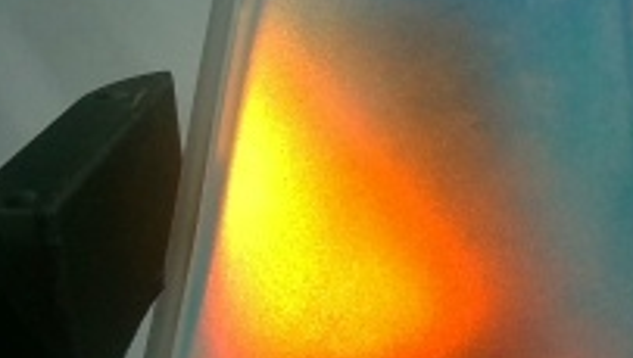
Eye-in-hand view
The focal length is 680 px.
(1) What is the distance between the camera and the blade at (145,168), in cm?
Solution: can't see any blade
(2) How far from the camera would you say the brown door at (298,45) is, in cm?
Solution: brown door not visible
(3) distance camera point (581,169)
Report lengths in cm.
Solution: 8.0 cm
